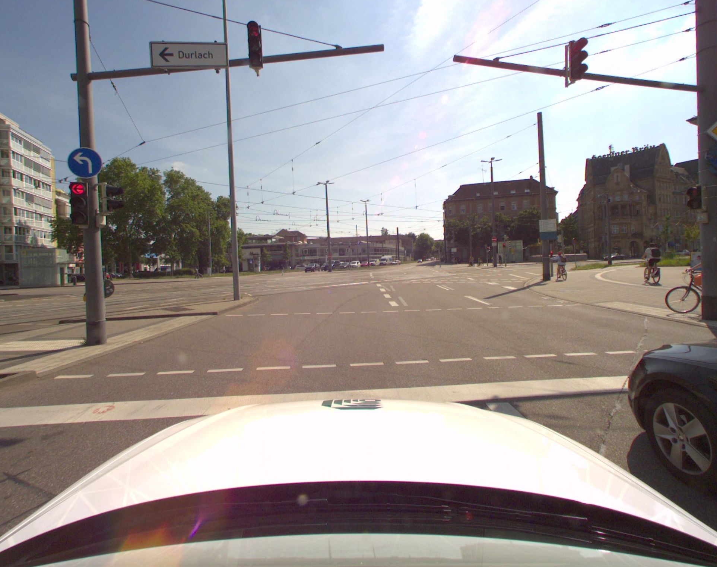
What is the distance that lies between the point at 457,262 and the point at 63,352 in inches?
2861

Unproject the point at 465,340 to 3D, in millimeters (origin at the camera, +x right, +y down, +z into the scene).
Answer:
(2043, 1061, 7100)

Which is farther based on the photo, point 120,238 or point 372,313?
point 120,238

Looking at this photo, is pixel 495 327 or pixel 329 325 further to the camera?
pixel 329 325

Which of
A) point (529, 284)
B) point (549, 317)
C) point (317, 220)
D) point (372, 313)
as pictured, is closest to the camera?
point (549, 317)

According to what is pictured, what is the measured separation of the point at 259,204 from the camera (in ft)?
75.5

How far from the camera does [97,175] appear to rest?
6880mm

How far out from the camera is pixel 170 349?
6.70 m

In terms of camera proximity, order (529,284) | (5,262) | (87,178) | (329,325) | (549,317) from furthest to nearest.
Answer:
(5,262)
(529,284)
(549,317)
(329,325)
(87,178)

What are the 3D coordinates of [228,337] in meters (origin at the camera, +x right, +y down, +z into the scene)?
(-2.75, 1.12, 7.65)

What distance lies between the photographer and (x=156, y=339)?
7.54 metres

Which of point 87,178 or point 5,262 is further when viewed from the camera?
point 5,262

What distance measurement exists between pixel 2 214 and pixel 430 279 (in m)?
61.2

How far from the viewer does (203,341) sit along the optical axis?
7279mm

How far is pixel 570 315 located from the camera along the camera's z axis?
10128mm

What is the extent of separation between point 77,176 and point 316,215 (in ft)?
102

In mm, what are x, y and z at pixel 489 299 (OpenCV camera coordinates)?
(5091, 600, 14267)

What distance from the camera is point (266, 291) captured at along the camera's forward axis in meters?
20.1

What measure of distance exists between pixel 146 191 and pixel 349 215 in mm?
40251

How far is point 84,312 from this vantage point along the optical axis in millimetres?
13070

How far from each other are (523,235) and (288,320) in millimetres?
77781

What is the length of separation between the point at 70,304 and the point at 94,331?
11062 mm

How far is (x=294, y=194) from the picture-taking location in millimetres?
20561
